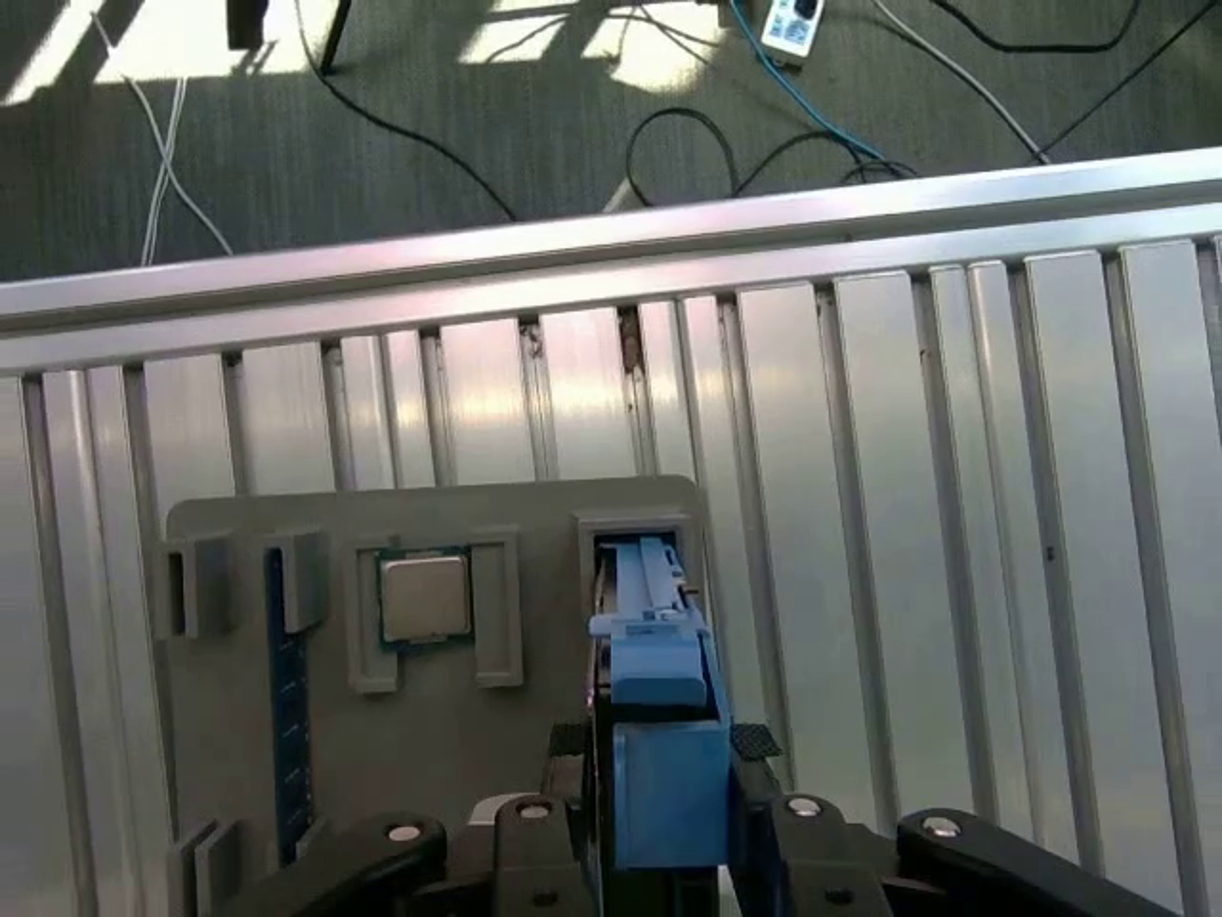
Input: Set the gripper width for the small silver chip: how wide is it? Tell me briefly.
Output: 32 millimeters, roughly.
